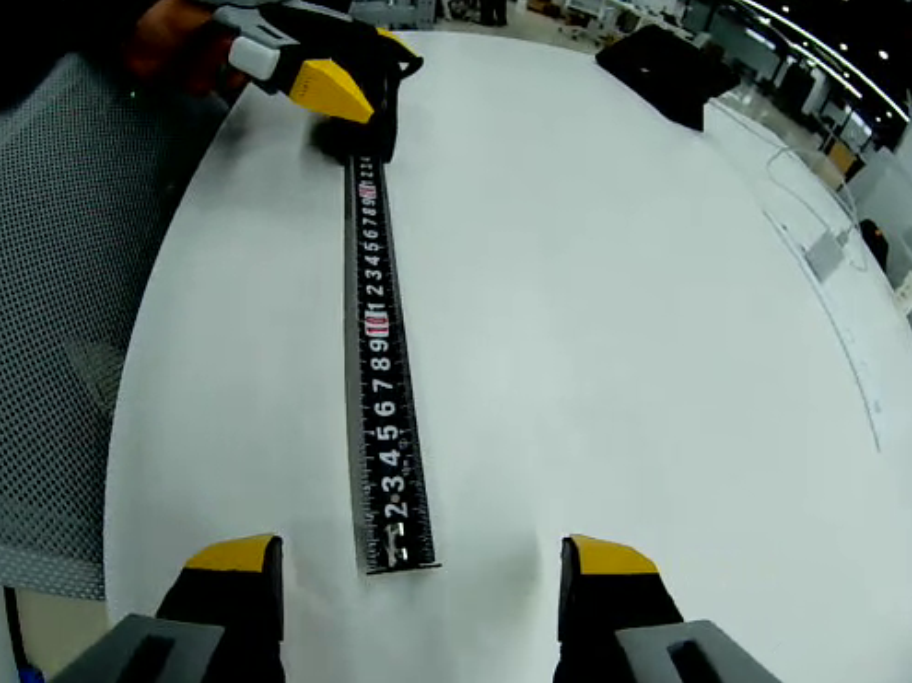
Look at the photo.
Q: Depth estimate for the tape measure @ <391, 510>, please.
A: ~13.2 centimeters
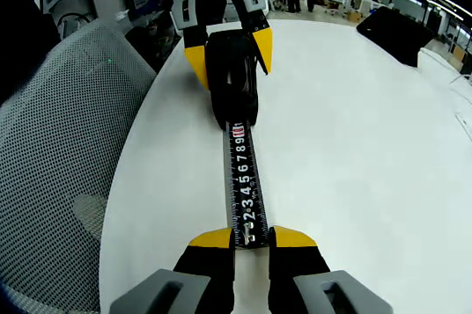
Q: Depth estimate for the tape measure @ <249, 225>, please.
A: ~11.6 centimeters
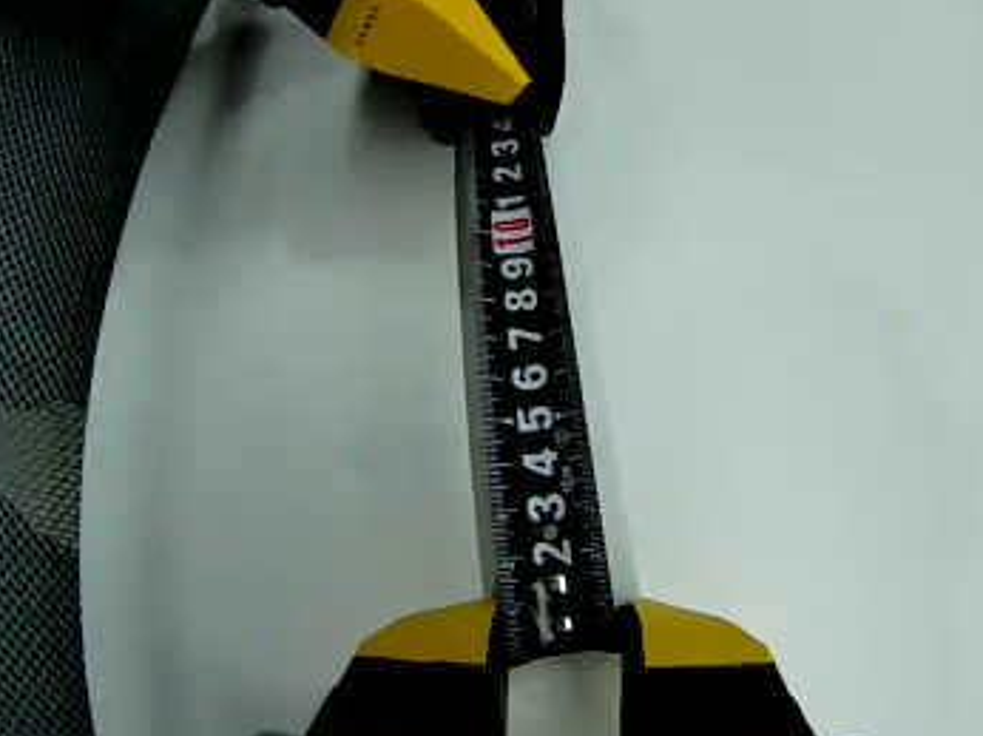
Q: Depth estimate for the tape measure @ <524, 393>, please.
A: ~12.2 centimeters
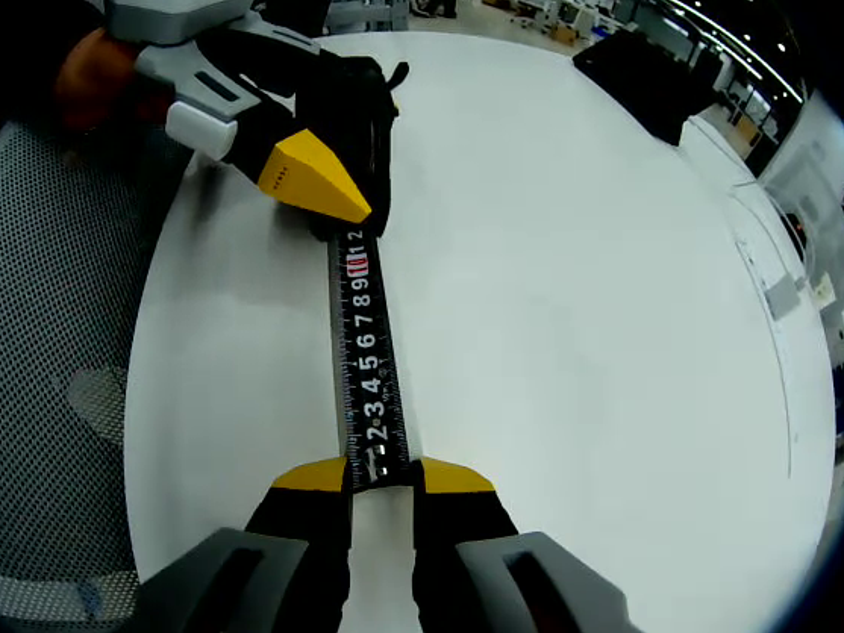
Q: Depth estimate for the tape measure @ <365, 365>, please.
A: ~12.0 centimeters
